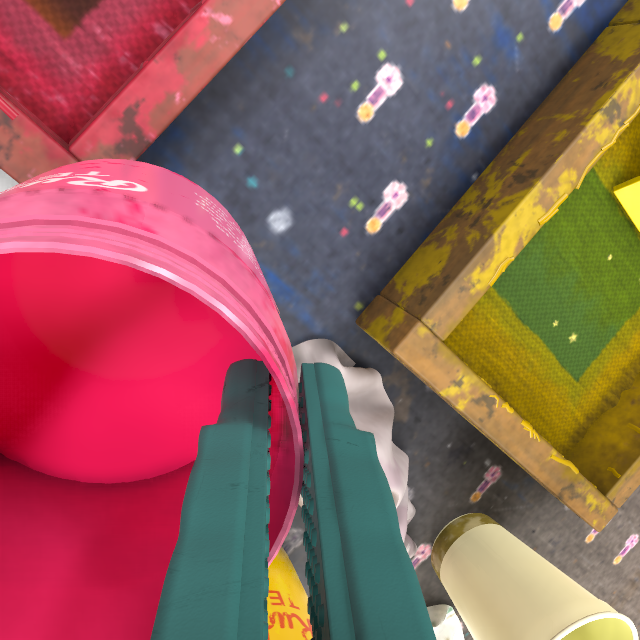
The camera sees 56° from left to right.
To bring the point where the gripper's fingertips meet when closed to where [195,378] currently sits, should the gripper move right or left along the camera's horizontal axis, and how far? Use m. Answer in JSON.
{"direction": "left", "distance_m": 0.030}

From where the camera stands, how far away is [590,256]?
441 millimetres

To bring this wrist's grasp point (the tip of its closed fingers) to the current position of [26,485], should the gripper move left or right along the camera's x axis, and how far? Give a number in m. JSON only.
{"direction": "left", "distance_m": 0.081}

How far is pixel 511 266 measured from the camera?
0.42 m

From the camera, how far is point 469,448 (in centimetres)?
46.3

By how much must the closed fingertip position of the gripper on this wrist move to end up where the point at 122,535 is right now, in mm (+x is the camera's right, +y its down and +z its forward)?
(-48, 45, 11)

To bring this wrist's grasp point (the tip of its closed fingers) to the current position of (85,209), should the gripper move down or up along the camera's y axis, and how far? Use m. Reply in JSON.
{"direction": "up", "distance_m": 0.042}

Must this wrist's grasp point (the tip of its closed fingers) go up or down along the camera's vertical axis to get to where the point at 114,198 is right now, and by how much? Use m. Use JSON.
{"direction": "up", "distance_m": 0.045}

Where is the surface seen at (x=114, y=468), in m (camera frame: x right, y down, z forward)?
(-0.068, 0.049, 0.200)

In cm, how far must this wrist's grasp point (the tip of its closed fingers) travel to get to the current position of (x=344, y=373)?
21.5

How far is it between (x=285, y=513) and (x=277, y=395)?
50mm

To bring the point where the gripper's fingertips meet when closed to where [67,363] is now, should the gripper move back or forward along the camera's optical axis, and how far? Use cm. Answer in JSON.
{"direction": "forward", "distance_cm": 1.9}

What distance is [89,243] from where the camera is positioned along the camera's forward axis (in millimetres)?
105

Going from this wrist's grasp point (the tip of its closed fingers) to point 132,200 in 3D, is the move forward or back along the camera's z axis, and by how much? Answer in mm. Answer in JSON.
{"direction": "back", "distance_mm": 32}

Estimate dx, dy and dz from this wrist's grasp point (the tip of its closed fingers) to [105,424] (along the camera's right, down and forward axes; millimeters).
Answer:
(-59, 15, 28)

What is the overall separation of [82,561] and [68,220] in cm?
10.2

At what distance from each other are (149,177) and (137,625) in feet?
0.39

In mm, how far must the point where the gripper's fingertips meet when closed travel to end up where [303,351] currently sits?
213

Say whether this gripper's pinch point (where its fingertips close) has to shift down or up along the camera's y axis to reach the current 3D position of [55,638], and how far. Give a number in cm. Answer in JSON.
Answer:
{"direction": "down", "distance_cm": 5.4}

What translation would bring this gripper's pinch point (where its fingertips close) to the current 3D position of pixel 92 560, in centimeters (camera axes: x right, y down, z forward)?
(-5.3, 4.8, 0.1)
